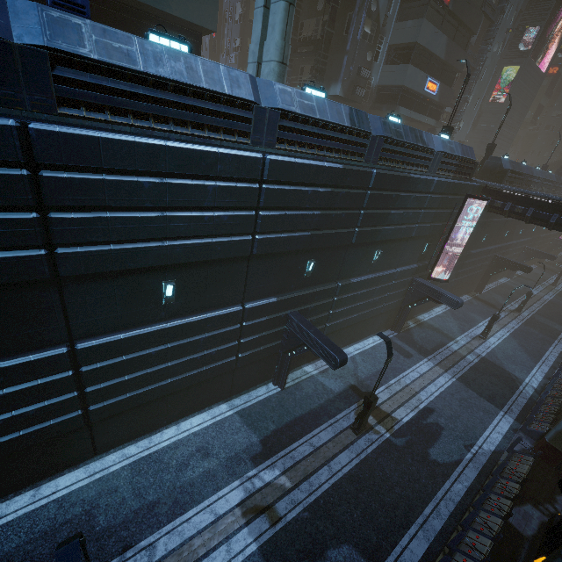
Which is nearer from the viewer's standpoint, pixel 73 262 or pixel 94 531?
pixel 73 262

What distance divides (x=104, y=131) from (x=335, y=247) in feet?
33.9

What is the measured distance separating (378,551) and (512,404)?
14.0 metres

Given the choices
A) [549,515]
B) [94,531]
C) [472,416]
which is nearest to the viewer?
[94,531]

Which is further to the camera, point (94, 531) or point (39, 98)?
point (94, 531)

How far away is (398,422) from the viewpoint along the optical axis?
1531cm

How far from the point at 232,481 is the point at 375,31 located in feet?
103

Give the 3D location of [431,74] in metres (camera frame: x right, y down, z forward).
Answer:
(14.18, -19.47, 26.45)

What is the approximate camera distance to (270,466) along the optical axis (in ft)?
39.9

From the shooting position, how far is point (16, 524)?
9.18 m

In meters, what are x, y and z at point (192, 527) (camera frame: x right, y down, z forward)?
(-3.11, 8.68, 9.91)

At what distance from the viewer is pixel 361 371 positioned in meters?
18.4

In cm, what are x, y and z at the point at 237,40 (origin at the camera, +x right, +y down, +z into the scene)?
(-507, -2799, 3275)

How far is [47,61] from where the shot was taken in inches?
229

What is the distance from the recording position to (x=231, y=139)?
8.77m

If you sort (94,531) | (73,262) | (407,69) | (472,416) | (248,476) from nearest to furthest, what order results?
(73,262) < (94,531) < (248,476) < (472,416) < (407,69)

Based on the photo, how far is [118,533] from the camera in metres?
9.42

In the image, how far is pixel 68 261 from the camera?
734cm

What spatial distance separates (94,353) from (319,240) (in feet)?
31.3

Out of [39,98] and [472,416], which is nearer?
[39,98]

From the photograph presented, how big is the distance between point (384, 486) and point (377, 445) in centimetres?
184

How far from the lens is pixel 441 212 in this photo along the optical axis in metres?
18.8

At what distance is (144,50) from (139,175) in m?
2.95
